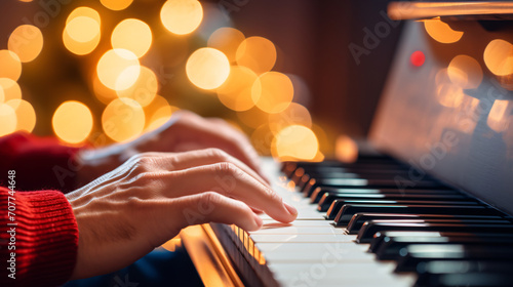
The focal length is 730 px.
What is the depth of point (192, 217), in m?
0.384
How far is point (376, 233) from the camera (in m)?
0.372
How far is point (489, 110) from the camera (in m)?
0.438
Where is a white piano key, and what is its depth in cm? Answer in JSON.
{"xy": [304, 238], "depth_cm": 37.9}
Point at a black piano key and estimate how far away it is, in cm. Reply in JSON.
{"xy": [410, 210], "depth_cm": 41.0}
